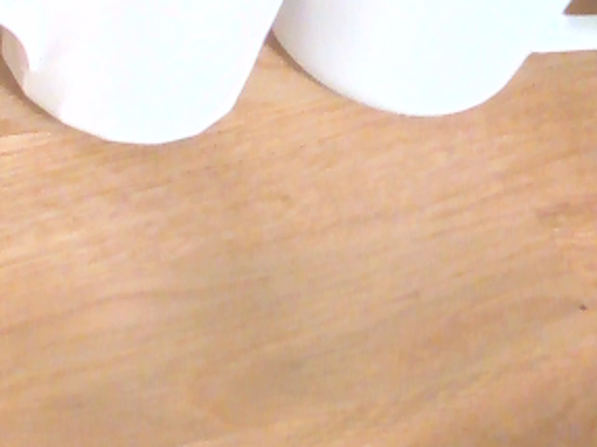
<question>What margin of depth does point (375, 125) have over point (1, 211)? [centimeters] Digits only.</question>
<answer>6.2</answer>
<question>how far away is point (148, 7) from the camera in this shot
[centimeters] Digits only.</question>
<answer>28.9</answer>
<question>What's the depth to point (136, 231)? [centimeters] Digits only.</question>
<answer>30.9</answer>
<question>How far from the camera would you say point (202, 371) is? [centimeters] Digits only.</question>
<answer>28.8</answer>
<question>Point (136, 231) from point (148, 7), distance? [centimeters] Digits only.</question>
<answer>5.5</answer>
